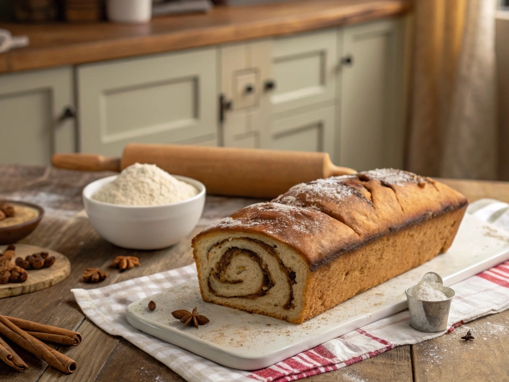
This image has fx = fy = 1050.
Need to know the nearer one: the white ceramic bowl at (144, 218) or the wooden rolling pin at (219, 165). white ceramic bowl
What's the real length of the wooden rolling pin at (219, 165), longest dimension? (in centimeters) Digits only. 37.3
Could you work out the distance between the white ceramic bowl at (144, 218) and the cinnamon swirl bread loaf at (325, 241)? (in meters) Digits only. 0.225
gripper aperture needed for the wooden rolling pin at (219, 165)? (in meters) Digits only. 0.054
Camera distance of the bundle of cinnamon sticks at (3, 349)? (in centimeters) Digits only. 91.6
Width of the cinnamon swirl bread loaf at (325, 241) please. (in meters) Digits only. 0.115
